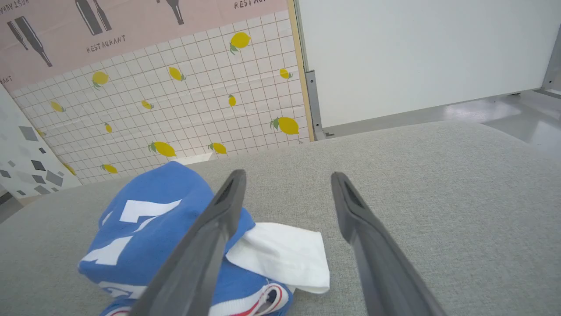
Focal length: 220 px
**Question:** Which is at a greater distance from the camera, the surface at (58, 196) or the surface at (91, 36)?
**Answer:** The surface at (91, 36).

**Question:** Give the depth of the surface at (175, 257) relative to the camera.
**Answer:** Roughly 61mm.

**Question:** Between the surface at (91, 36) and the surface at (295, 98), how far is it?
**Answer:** Roughly 773mm.

